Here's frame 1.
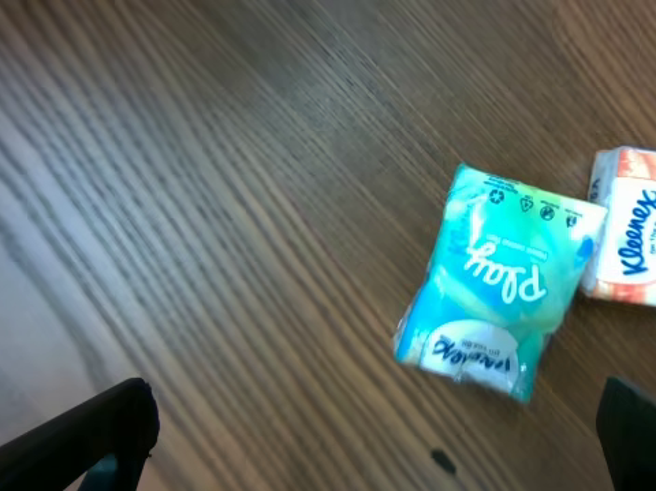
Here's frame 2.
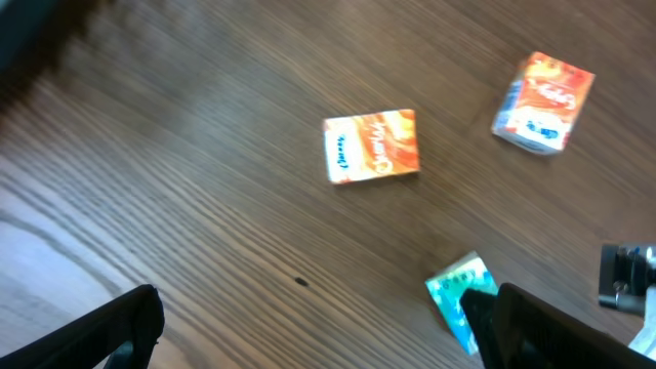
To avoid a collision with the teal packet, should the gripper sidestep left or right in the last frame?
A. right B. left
B
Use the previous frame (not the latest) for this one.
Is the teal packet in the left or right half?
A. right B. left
A
